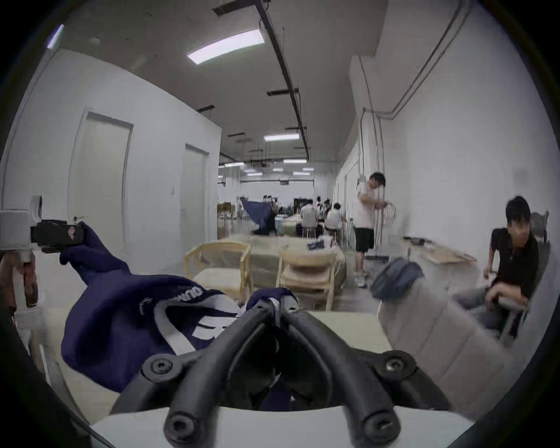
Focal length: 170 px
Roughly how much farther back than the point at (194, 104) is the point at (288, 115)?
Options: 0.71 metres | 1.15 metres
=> 1.15 metres
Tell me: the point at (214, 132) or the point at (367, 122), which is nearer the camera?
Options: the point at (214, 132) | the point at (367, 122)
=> the point at (367, 122)
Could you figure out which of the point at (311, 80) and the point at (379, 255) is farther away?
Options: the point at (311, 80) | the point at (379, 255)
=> the point at (311, 80)
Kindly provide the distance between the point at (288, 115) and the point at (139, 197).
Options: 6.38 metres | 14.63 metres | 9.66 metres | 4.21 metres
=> 6.38 metres
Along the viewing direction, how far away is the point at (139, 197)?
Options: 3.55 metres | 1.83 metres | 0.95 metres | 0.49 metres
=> 1.83 metres
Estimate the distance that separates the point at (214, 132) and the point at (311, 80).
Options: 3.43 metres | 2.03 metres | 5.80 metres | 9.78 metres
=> 3.43 metres
